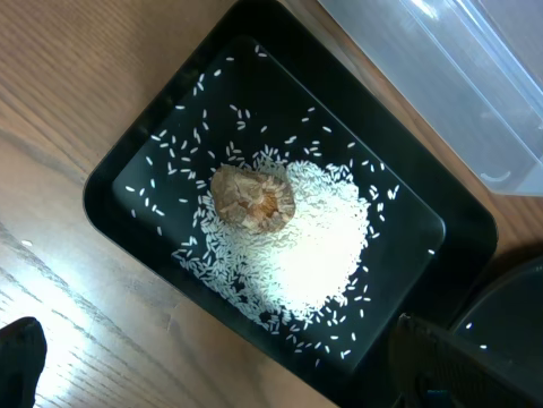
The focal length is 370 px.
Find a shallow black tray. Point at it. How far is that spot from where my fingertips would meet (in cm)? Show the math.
Where the fingertips would meet: at (215, 334), depth ≈ 9.5 cm
Shallow black tray: at (277, 84), depth ≈ 27.9 cm
Forward = object depth - fingertip depth = 27.9 - 9.5 = 18.4 cm
Right of the fingertips ≈ 4.6 cm
Down from the fingertips ≈ -12.5 cm
Straight-line distance = sqrt(forward^2 + right^2 + down^2) = sqrt(18.4^2 + 4.6^2 + (-12.5)^2) = 22.7 cm
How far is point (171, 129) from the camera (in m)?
0.263
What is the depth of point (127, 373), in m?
0.266
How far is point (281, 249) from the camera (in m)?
0.284
